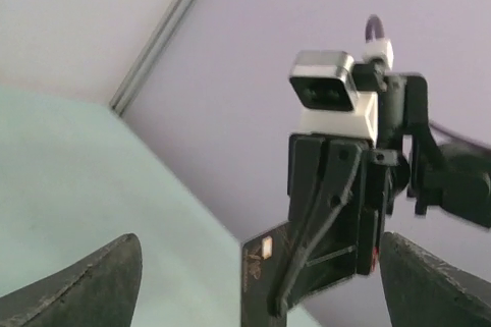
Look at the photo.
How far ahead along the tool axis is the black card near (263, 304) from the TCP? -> approximately 3.2 cm
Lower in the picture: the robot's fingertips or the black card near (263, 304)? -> the black card near (263, 304)
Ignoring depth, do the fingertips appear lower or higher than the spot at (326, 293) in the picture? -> higher
